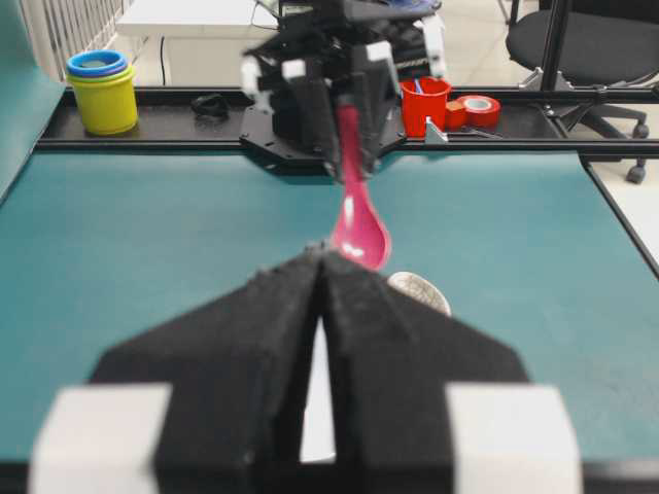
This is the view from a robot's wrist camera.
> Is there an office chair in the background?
Yes, there is a dark office chair at the upper right.
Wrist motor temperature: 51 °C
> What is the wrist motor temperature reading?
51 °C
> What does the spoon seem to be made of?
It seems to be made of shiny plastic.
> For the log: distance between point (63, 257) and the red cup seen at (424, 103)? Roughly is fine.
Estimated: 48 centimeters.
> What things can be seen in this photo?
Robot arm, pink spoon, cups, tape roll, office chair, table, gripper fingers
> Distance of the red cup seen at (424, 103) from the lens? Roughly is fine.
Roughly 85 centimeters.
